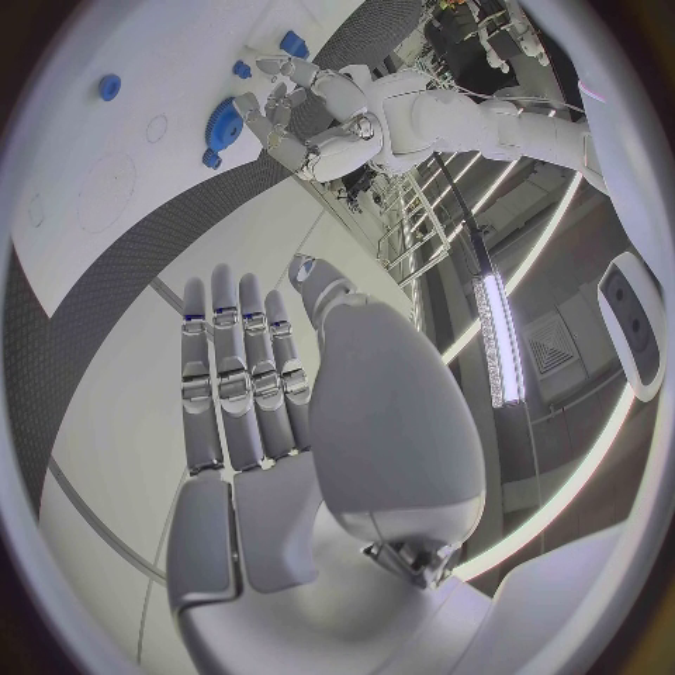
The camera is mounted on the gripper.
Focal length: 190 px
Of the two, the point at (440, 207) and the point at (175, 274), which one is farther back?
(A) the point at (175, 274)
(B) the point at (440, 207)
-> B
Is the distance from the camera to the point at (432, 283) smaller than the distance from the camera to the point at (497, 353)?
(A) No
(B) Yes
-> A
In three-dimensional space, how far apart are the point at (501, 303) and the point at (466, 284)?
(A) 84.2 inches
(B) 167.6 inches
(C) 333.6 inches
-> A
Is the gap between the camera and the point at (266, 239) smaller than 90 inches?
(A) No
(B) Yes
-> B
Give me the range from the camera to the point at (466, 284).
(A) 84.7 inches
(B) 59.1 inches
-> A
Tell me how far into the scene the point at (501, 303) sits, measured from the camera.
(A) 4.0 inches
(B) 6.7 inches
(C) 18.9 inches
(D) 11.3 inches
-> C
